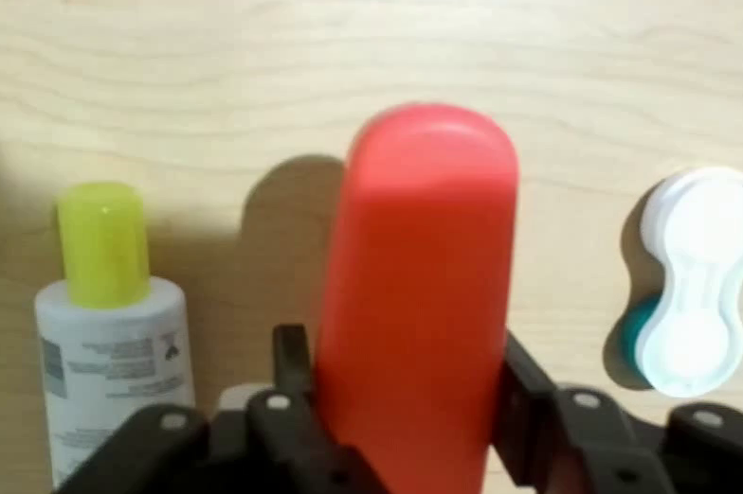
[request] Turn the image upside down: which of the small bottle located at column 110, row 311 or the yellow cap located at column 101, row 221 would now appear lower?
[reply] the yellow cap
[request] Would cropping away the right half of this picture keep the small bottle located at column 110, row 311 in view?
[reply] yes
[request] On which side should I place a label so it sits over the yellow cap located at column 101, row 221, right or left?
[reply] left
